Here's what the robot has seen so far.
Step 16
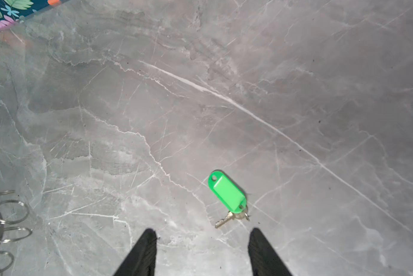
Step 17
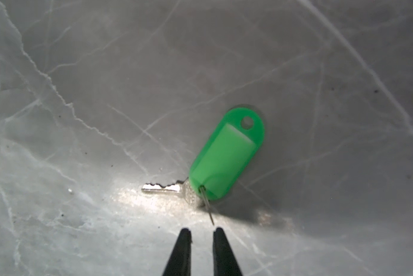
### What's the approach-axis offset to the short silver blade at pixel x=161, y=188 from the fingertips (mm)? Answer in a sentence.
The along-axis distance from the fingertips to the short silver blade at pixel x=161, y=188 works out to 23mm.

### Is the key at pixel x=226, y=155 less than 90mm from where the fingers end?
yes

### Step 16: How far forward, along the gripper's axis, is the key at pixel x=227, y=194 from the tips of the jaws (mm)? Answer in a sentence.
Projected onto the approach axis, the distance from the fingertips to the key at pixel x=227, y=194 comes to 98mm.

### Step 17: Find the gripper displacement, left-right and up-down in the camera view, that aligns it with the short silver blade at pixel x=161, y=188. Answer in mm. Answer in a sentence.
Before approaching the short silver blade at pixel x=161, y=188, the arm must first move 21mm to the left and 7mm up.

